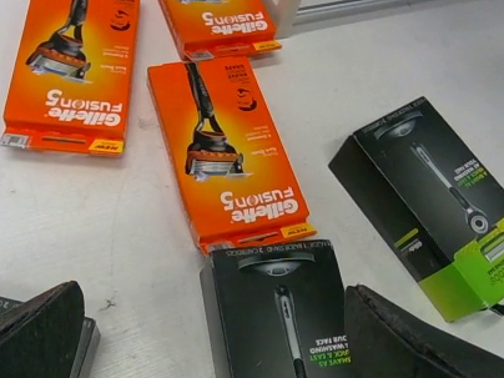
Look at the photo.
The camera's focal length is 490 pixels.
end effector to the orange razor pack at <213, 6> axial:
407mm
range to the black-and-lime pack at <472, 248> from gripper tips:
322mm
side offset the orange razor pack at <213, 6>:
19mm to the left
